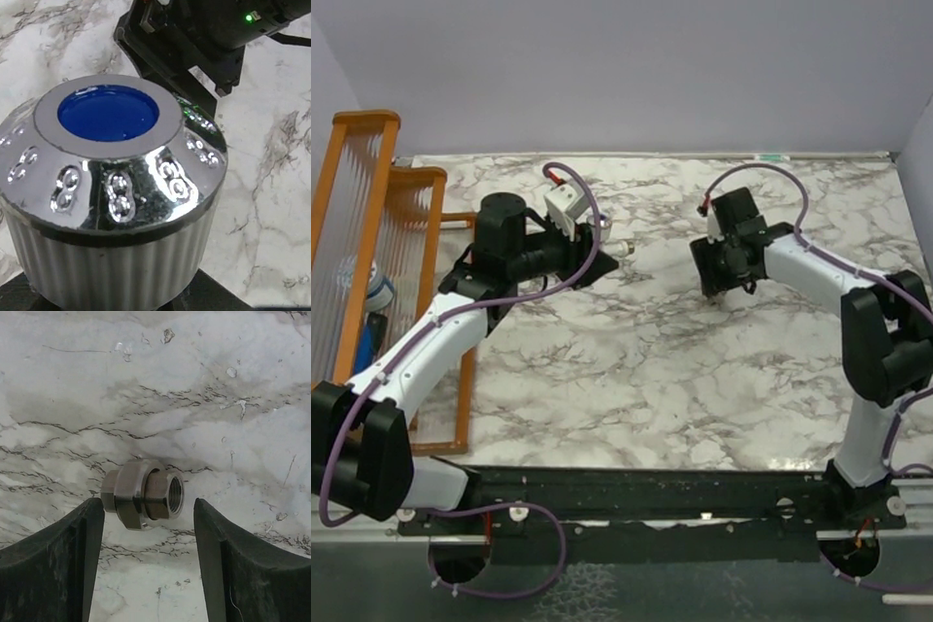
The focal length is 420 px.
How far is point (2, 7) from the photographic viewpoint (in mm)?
444

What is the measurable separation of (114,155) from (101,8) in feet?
1.491

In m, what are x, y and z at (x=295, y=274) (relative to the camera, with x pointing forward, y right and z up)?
(0.400, 0.134, -0.115)

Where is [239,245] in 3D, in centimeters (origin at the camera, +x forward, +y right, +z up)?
(39.7, 7.9, -8.6)

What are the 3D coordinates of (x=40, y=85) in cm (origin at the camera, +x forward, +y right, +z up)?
(41.3, -11.3, 6.7)

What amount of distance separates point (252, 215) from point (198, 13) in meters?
0.211

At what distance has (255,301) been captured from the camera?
37.6 cm

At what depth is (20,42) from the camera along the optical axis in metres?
0.431

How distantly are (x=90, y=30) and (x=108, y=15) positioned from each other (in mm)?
34

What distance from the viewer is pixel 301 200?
1.447ft

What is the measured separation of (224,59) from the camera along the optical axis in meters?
0.308

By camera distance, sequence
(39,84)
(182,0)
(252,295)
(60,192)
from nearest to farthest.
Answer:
1. (60,192)
2. (182,0)
3. (252,295)
4. (39,84)

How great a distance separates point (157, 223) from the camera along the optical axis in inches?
2.35

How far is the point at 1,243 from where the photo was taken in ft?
1.103

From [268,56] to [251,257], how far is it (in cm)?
25.5

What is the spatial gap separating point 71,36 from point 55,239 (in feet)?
1.382

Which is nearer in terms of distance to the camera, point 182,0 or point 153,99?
point 153,99

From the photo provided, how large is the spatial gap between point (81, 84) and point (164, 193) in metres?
0.027

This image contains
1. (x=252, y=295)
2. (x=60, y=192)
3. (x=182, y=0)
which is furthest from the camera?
(x=252, y=295)

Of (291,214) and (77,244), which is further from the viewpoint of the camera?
(291,214)

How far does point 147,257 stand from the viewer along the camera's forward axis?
0.207ft

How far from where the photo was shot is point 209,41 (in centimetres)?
29.4
